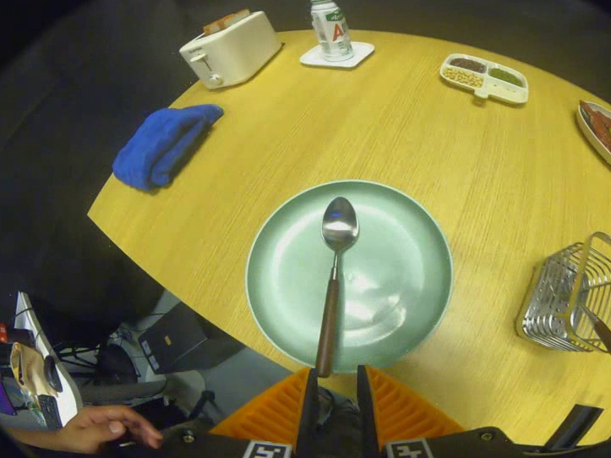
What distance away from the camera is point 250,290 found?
27.4 cm

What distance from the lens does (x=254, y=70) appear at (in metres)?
0.504

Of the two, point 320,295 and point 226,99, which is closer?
point 320,295

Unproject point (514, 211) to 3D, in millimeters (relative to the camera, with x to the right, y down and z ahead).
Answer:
(234, -32, 251)

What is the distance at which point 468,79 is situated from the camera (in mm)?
341

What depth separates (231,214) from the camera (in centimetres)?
36.2

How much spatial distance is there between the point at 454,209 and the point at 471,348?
171 millimetres

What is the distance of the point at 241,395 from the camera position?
0.982 meters

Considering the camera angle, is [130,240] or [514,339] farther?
[130,240]

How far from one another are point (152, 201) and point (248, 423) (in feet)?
1.480

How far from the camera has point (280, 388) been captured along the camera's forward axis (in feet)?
0.364

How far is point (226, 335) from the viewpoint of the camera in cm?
82.1

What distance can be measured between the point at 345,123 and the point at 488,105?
0.772 ft

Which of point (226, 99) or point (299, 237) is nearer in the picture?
point (299, 237)

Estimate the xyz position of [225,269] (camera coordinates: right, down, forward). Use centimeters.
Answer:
(-10.0, 5.6, 33.0)

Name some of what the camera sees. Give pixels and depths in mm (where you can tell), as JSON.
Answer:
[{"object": "can", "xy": [331, 27]}, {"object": "wire cutlery holder", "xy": [580, 291]}, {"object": "green plate", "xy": [410, 227], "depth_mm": 274}, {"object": "spoon", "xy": [333, 277], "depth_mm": 266}]

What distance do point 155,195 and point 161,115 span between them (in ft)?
0.585

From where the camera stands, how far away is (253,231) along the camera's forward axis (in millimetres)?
339
